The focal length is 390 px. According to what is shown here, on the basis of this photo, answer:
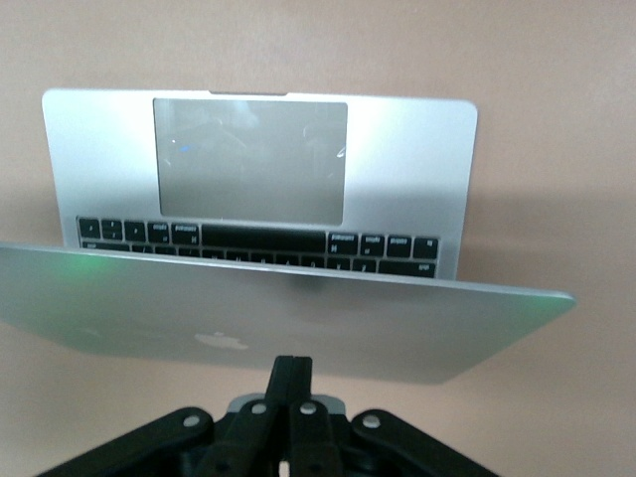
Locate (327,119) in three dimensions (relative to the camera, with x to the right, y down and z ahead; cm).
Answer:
(0.5, -8.1, 25.7)

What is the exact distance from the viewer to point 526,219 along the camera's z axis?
27.0cm

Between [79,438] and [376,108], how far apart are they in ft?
1.29

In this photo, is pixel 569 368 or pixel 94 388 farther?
pixel 94 388

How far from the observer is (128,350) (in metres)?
0.32

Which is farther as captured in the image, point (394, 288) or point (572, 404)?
point (572, 404)

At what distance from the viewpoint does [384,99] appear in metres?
0.25

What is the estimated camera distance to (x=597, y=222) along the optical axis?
26.7 centimetres

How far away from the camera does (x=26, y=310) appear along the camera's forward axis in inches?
9.04

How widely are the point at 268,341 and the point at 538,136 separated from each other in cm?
22.3

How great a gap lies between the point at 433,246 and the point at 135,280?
0.634 feet

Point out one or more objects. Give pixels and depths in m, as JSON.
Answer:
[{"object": "keyboard", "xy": [258, 243], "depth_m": 0.284}, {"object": "apple logo", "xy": [221, 342], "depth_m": 0.261}]

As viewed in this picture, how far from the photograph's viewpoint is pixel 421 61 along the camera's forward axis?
250 millimetres

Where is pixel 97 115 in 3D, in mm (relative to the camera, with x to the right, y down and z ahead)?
(-159, -89, 272)

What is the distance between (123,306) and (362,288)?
134 mm

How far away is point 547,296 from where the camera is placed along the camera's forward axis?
140mm

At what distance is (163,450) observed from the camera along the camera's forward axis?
0.10 m

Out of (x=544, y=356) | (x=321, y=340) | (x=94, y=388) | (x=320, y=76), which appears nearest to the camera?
(x=321, y=340)
